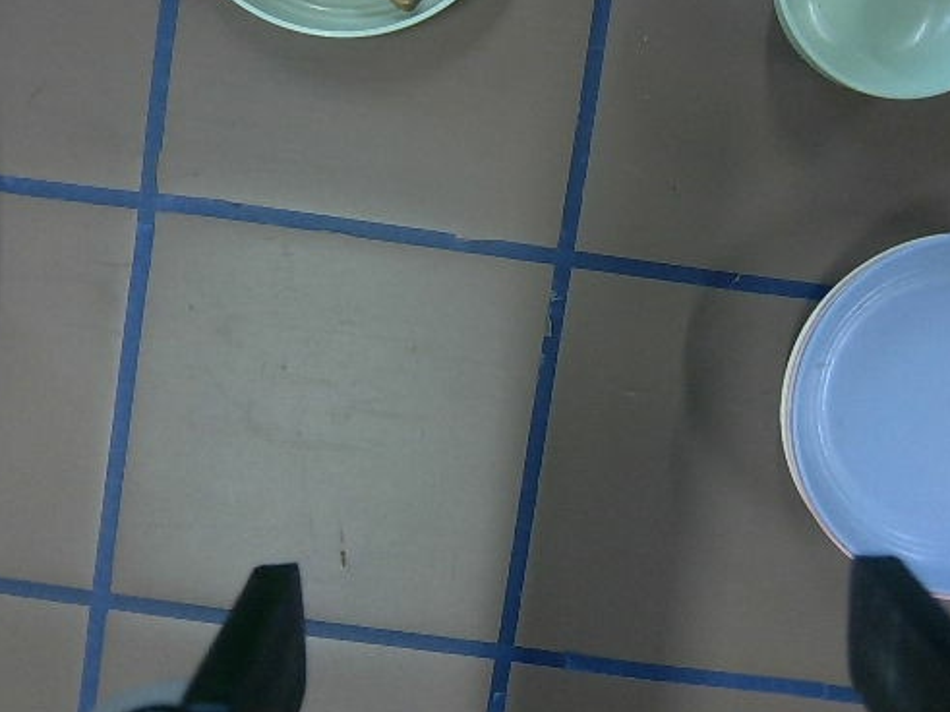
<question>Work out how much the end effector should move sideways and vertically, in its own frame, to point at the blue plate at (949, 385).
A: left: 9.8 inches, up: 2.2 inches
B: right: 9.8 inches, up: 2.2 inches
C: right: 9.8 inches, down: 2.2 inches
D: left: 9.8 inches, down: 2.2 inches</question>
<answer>C: right: 9.8 inches, down: 2.2 inches</answer>
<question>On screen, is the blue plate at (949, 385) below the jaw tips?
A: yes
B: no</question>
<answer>B: no</answer>
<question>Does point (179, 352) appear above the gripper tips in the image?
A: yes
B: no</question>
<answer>A: yes</answer>
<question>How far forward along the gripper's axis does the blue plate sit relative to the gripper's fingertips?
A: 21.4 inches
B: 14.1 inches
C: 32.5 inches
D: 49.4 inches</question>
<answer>B: 14.1 inches</answer>
